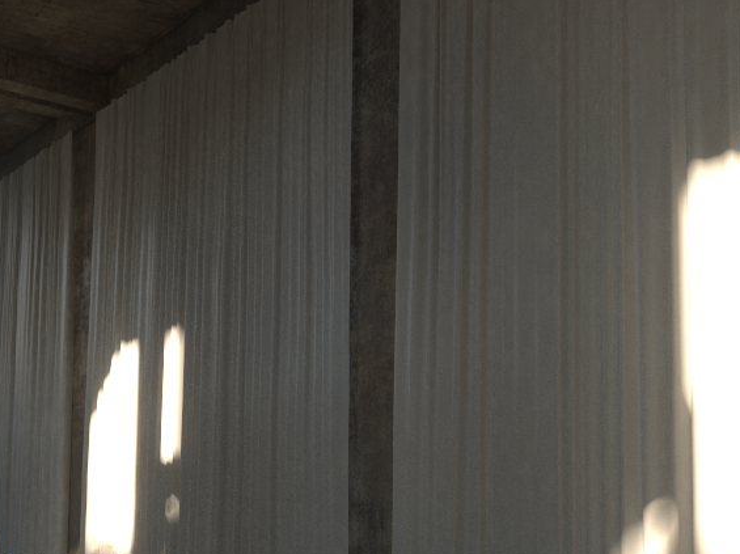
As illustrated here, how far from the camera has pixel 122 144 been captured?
19.8 meters

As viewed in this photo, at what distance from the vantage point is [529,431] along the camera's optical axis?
36.0 ft

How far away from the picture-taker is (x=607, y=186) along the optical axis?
1062cm

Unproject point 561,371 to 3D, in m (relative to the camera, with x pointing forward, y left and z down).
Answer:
(10.67, -1.79, 0.88)

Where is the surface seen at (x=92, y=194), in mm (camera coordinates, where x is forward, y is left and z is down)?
(21100, 4880, -1409)

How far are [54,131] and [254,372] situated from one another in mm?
9756

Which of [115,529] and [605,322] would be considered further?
[115,529]

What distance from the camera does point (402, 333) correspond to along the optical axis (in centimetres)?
1284

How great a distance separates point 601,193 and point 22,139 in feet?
54.4

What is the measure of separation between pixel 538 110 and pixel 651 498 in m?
4.10

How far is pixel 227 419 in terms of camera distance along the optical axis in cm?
1582

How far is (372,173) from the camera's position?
14072mm

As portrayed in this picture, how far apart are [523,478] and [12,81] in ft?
42.1

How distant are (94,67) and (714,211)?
1383 cm

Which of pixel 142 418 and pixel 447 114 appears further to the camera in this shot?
pixel 142 418

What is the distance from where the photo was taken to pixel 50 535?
20.2m

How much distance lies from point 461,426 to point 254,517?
425 cm

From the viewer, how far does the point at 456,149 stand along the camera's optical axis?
12620 mm

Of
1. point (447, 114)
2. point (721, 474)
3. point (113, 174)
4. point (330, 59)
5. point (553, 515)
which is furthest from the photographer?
point (113, 174)

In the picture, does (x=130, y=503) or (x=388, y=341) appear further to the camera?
(x=130, y=503)

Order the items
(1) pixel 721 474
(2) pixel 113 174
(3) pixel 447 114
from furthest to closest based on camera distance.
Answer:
1. (2) pixel 113 174
2. (3) pixel 447 114
3. (1) pixel 721 474

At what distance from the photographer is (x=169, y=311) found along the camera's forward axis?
17660mm

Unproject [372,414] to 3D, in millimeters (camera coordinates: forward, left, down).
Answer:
(13357, -28, 1600)
